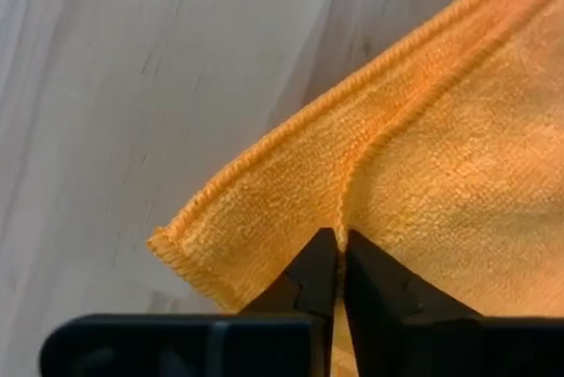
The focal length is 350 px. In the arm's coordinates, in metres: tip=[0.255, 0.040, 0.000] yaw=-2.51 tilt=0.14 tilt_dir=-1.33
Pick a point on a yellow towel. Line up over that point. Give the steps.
Yellow towel: at (471, 153)
Where the gripper would land: (335, 222)
Error right in the picture ≈ 0.040 m
Error up in the picture ≈ 0.028 m
Picture right, in the arm's axes = (cos(yaw), sin(yaw)) = (cos(-2.51), sin(-2.51)) = (-0.807, -0.590)
Picture up, in the arm's axes = (-sin(yaw), cos(yaw)) = (0.590, -0.807)
Move = error right × picture right + error up × picture up = 0.040 × (-0.807, -0.590) + 0.028 × (0.590, -0.807) = (-0.016, -0.046) m
Target = tip + move = (0.255, 0.040) + (-0.016, -0.046) = (0.239, -0.006) m
Length of the move = √((-0.016)² + (-0.046)²) = 0.049 m
Lined up already (within 0.02 m)? 0.049 ≥ 0.02, so no
